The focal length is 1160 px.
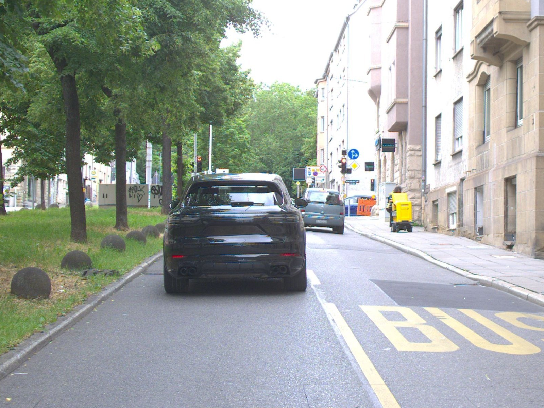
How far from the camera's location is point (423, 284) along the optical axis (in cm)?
1885

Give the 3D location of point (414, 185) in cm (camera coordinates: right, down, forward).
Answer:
(620, -81, 5074)

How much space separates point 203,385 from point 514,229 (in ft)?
71.1

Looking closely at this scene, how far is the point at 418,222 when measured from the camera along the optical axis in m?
42.9

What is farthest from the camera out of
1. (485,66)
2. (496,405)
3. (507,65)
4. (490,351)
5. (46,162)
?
(46,162)

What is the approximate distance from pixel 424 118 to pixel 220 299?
1361 inches

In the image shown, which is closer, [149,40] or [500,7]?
[149,40]

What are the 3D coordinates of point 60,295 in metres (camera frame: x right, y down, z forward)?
(-2.67, 1.15, 14.71)

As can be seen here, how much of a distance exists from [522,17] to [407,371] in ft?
62.3

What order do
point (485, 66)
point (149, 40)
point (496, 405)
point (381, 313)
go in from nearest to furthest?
point (496, 405), point (381, 313), point (149, 40), point (485, 66)

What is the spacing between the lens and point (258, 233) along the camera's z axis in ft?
49.8

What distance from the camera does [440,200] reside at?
42.5 m

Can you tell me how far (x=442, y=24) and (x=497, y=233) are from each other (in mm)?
13544

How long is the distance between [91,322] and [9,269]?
341cm

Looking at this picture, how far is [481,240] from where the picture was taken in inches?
1314

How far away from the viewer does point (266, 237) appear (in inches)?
594

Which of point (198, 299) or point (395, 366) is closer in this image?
point (395, 366)

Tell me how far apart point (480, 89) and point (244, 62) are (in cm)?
1669

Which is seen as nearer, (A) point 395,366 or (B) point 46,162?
(A) point 395,366

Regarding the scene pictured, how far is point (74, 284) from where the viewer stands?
1643 centimetres

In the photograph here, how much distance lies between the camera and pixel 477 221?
114 feet

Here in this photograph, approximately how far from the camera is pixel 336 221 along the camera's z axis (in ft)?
136

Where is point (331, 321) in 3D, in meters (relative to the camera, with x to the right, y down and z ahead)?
(0.66, 1.29, 12.82)
